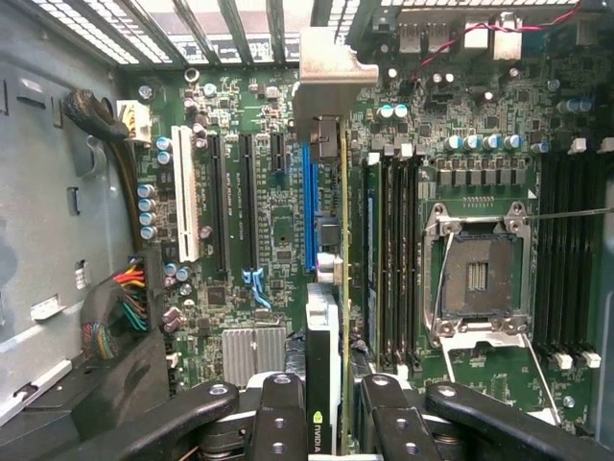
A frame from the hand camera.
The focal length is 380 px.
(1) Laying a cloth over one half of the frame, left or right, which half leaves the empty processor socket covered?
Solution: Right.
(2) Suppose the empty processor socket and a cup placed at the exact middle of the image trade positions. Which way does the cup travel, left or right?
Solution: Right.
